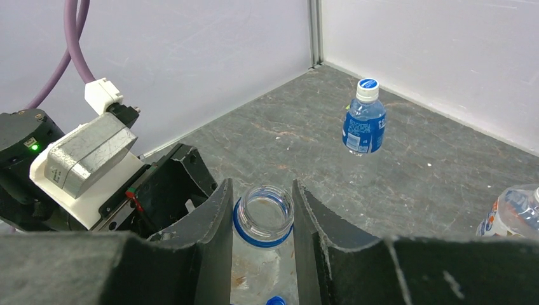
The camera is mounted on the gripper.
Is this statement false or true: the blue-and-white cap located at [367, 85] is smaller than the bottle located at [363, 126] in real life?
true
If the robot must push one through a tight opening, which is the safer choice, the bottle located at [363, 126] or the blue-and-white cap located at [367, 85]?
the blue-and-white cap
